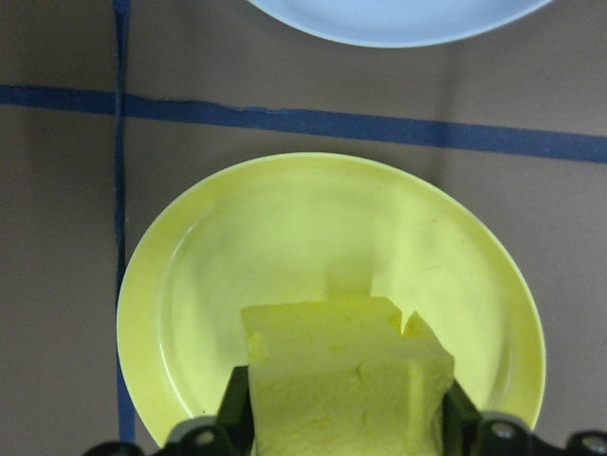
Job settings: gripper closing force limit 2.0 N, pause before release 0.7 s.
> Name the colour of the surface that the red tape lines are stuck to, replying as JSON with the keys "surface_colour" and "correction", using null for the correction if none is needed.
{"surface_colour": "greyish brown", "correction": "The tape lines are blue, not red."}
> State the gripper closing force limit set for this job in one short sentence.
The gripper closing force limit is 2.0 N.
> How far does the camera sit from the yellow plate at [285, 238]? Report lengths in centimeters. Leave out the unit.
20.3
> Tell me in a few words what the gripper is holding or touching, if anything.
A yellow, block-like object
> Give the depth of the surface at [92, 443] relative to the camera. Report lengths in centimeters. Leave out the unit.
25.9
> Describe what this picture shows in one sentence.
A gripper's jaws are around a yellow block-like object above a yellow plate, on a greyish-brown surface marked with blue lines, with part of a pale plate-like object at the top.
